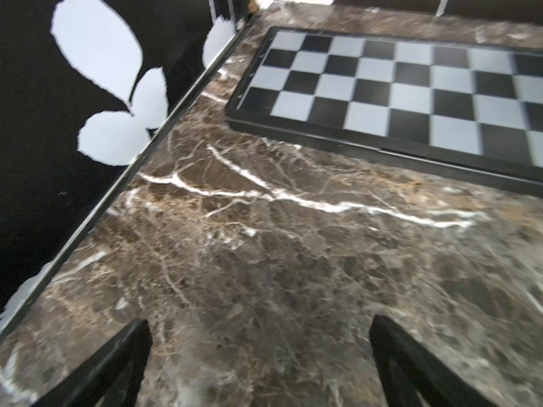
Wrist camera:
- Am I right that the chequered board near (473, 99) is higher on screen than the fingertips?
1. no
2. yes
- 2
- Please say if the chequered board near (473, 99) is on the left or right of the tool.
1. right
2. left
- 1
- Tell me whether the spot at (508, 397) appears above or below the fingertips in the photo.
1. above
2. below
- 2
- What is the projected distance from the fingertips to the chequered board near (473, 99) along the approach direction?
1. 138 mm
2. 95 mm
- 1
